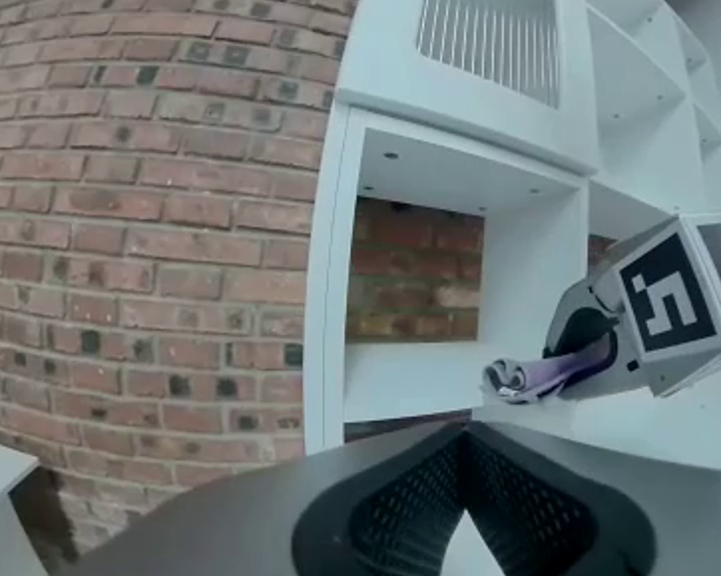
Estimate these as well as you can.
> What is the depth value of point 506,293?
roughly 42.6 cm
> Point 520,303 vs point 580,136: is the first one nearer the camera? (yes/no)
no
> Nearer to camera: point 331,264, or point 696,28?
point 331,264
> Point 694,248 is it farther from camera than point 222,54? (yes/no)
no
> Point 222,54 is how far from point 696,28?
roughly 174.8 cm
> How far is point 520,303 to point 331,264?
roughly 29.3 cm
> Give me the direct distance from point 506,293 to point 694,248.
roughly 36.3 cm
